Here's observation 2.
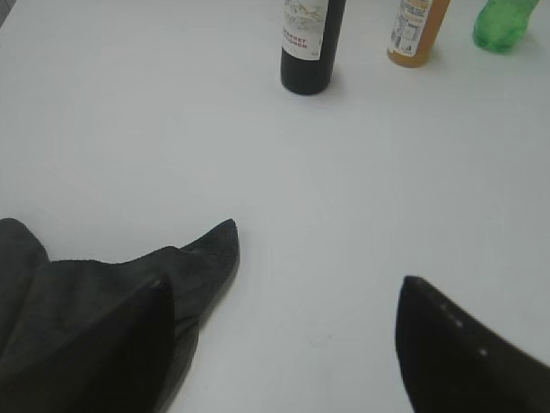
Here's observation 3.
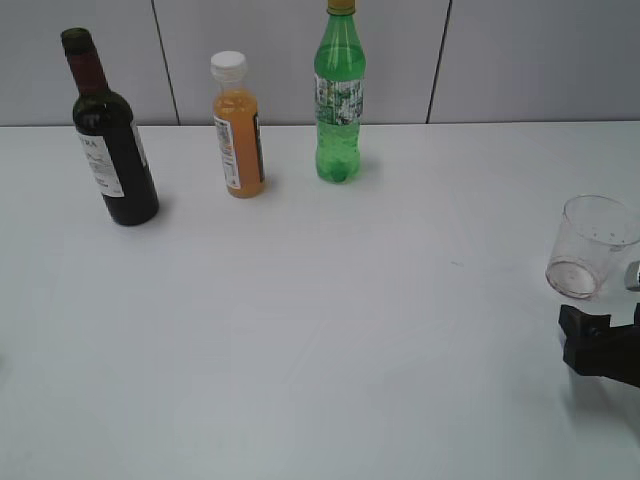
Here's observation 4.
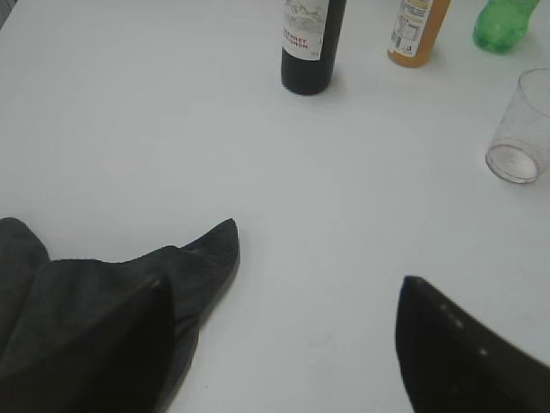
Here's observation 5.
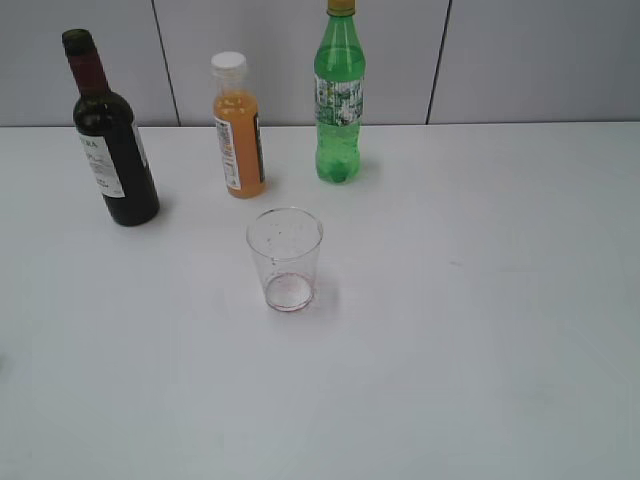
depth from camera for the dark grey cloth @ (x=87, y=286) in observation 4 300 mm.
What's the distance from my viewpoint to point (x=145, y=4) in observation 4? 544 mm.
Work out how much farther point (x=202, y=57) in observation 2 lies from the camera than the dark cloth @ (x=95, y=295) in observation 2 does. 193 mm.
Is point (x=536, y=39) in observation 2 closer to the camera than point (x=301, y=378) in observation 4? No.
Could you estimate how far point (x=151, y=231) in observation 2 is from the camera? 346 mm.
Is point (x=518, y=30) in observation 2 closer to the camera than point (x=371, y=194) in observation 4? No.
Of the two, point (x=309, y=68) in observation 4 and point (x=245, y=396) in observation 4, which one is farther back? Point (x=309, y=68) in observation 4.
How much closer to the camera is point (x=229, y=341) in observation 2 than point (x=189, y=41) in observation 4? 210 mm.
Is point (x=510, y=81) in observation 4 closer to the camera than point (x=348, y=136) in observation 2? No.
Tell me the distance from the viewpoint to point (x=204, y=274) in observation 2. 310 mm.
